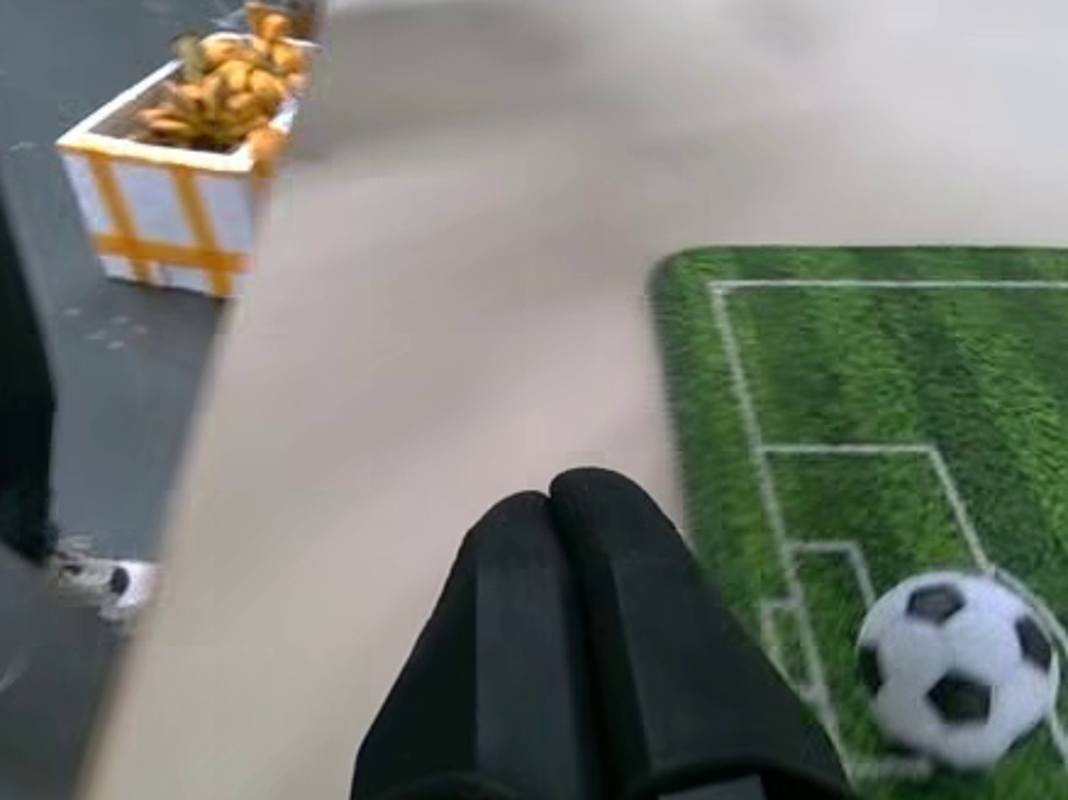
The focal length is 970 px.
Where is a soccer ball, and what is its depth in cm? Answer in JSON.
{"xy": [957, 659], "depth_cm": 11.2}
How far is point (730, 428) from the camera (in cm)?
16.8
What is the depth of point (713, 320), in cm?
19.0
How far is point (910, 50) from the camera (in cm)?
29.3
